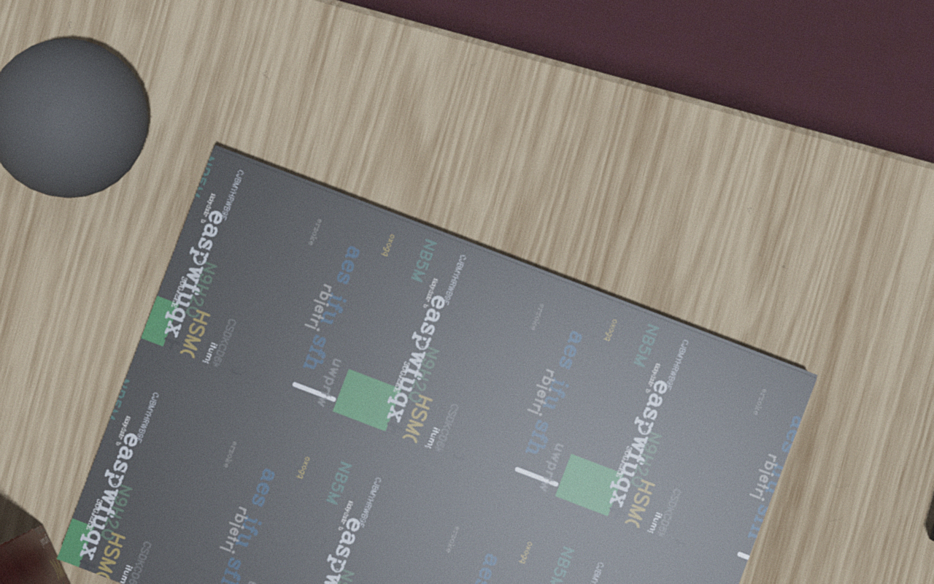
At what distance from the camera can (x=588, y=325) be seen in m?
0.516

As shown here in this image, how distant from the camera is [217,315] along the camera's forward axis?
516 mm

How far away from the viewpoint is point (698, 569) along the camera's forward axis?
1.694ft

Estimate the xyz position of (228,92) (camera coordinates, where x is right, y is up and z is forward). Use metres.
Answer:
(-0.067, 0.056, 0.533)

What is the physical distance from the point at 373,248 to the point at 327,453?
0.057 metres

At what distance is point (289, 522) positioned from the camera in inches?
20.33

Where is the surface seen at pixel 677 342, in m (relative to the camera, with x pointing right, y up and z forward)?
(0.057, -0.014, 0.516)

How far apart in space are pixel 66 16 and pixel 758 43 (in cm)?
98.1

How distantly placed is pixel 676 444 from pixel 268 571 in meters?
0.116

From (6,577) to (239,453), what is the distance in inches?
2.85

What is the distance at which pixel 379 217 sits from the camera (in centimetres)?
51.6

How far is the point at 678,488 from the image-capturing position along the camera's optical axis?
1.694 ft

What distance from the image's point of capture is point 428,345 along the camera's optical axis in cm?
51.6

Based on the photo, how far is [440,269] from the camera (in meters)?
0.516
